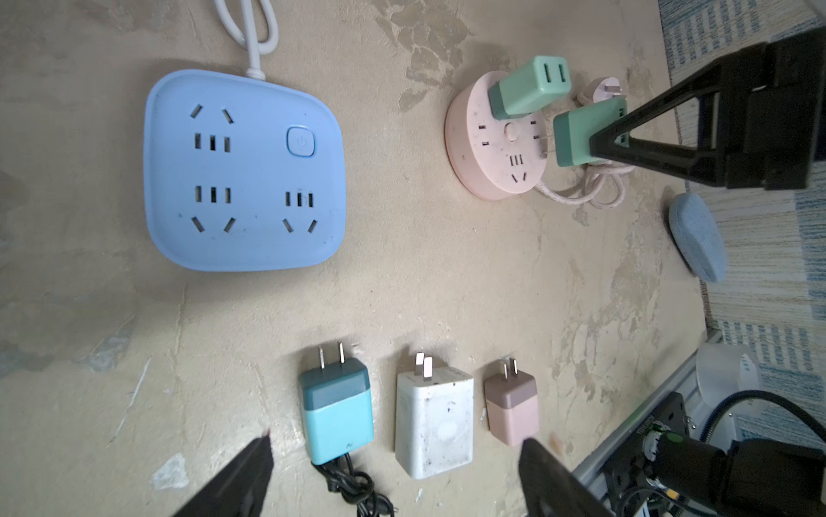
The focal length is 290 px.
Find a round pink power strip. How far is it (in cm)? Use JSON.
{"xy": [497, 155], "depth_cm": 24.6}
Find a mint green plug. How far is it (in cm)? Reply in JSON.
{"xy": [537, 83], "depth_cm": 22.2}
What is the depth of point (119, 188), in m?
0.15
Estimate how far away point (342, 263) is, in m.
0.20
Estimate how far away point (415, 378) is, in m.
0.21
